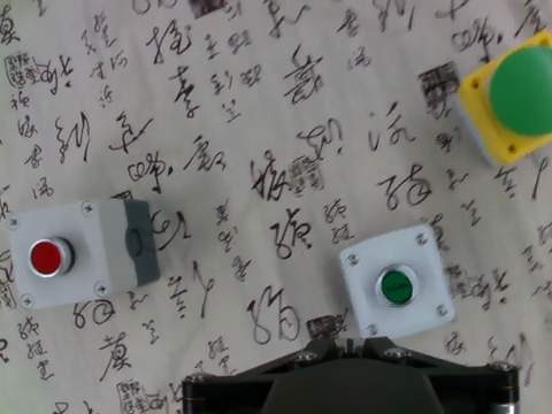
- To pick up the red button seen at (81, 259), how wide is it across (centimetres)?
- Just about 7.1 cm.
